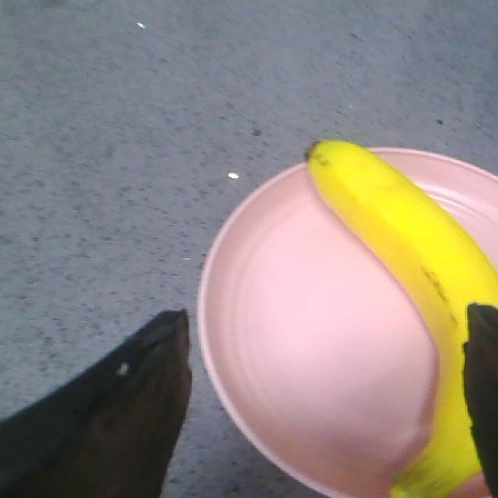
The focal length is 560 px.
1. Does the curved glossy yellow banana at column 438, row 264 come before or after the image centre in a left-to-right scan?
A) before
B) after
B
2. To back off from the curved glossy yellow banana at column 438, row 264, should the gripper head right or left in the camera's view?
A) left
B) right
A
